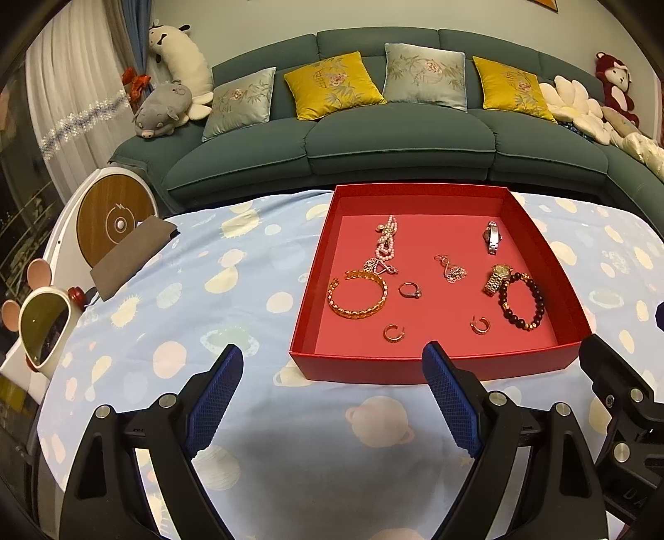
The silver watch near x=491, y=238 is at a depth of 26.4 centimeters.
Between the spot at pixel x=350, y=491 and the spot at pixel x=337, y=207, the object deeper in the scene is the spot at pixel x=337, y=207.
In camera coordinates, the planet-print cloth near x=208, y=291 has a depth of 28.1 centimeters.
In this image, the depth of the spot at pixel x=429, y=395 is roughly 17.5 centimeters.
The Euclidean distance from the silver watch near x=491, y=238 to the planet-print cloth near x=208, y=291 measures 34.5 centimeters.
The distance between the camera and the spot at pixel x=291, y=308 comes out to 26.0 centimeters.
